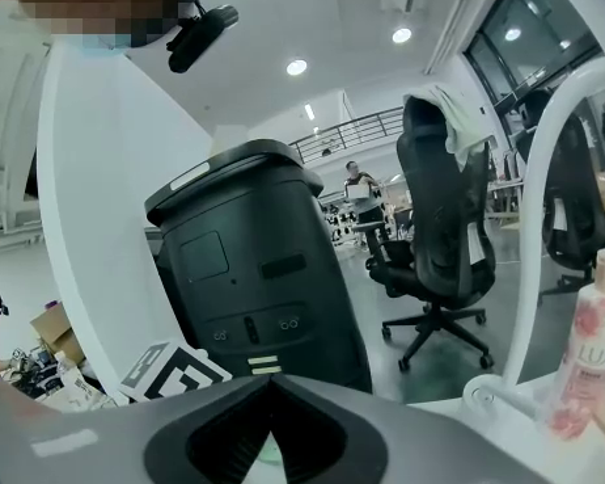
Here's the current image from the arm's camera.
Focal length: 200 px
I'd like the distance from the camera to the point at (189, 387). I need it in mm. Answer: roughly 117 millimetres
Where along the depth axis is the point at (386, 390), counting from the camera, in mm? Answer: roughly 737 millimetres
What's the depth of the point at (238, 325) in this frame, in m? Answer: roughly 0.522 metres
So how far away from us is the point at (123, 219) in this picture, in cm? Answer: roughly 42.5 centimetres
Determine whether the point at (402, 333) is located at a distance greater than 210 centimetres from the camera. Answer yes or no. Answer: no
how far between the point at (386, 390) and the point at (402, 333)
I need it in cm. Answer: roughly 47.5 centimetres
